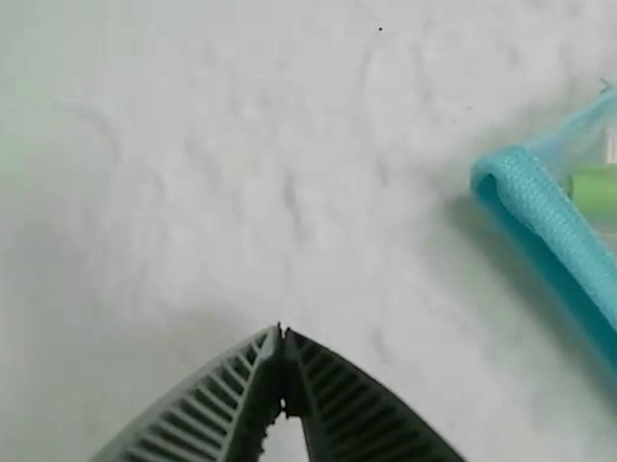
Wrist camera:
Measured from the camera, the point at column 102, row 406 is 6.4 in away.
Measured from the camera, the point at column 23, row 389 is 6.6 in away.
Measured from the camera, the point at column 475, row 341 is 6.0 in away.
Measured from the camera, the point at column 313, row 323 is 6.3 in away.
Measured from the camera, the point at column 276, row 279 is 6.6 in away.
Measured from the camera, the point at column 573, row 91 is 6.8 in away.
